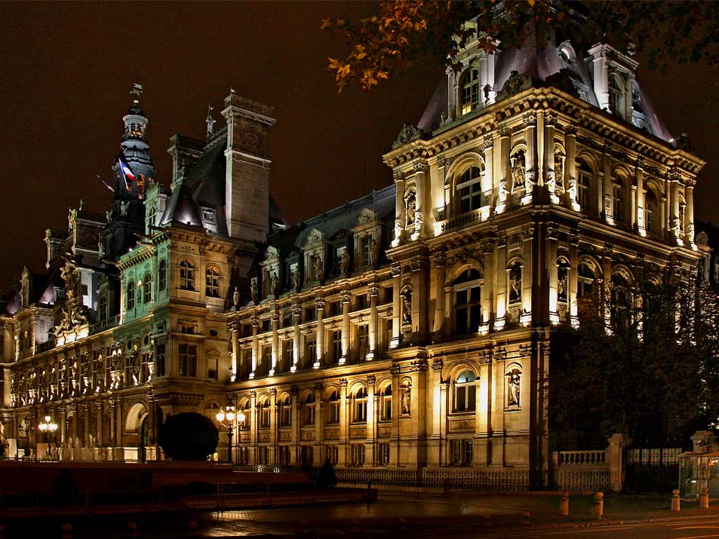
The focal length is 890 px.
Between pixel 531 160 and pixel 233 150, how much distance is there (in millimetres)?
35669

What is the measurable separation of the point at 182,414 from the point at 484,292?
15843 mm

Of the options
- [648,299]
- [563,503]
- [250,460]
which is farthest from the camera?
[250,460]

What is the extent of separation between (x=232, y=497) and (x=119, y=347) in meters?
46.4

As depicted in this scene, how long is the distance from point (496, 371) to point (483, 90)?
576 inches

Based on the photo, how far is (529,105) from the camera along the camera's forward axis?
42900mm

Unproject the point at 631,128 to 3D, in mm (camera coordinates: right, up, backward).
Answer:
(14485, 7504, -47293)

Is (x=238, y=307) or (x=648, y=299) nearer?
(x=648, y=299)

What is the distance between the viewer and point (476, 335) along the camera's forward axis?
143ft

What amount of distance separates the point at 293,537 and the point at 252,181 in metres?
54.2

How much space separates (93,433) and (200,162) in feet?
84.4

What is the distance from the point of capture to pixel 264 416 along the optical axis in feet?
206

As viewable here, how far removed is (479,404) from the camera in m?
43.4

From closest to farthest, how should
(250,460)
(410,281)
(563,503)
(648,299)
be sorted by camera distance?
(563,503), (648,299), (410,281), (250,460)

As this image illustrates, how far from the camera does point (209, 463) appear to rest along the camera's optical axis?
122 feet

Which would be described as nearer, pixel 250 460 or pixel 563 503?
pixel 563 503

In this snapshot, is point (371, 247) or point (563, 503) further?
point (371, 247)

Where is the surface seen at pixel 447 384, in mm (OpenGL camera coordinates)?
(4512, -5914, -45826)

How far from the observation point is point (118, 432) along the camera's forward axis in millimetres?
72317

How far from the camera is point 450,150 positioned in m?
48.0

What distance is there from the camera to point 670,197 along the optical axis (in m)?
50.1

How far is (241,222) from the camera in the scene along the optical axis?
71.3 meters

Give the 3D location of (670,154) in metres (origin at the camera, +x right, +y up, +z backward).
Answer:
(17.40, 6.46, -49.77)
